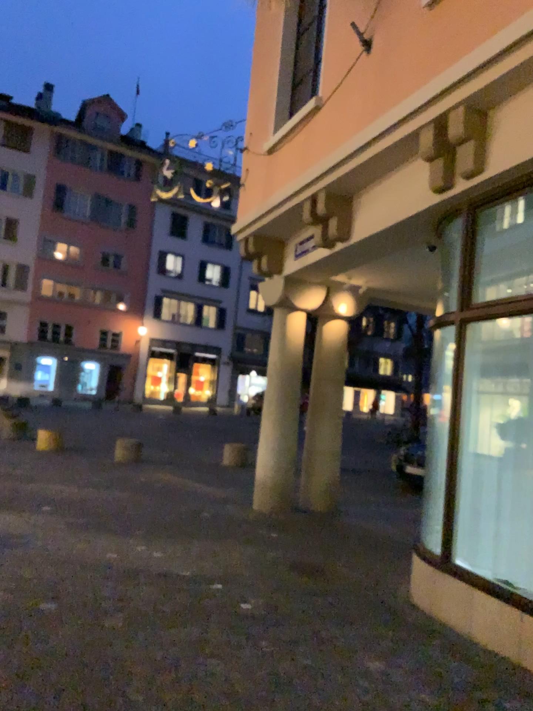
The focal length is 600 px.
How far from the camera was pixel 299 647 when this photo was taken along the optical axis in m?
3.24

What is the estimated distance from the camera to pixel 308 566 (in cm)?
487

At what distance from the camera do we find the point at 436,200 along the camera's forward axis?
437 cm

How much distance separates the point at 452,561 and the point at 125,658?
2297mm

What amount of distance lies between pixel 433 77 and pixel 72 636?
4058mm

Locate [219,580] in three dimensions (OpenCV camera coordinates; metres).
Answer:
(-0.33, 1.67, 4.27)

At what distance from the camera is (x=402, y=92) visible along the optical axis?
4484 mm

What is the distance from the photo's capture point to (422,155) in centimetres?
435

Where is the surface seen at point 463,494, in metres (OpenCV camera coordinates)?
(1.35, 1.00, 4.06)

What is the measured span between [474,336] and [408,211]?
128 cm

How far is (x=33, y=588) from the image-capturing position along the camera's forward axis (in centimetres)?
378

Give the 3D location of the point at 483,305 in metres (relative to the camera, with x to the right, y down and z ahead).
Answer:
(1.45, -0.28, 3.98)

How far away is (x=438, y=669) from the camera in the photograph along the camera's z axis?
3.14 m

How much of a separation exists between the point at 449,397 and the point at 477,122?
1851 millimetres

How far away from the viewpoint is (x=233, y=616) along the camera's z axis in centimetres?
361

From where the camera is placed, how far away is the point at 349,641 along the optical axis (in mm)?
3400
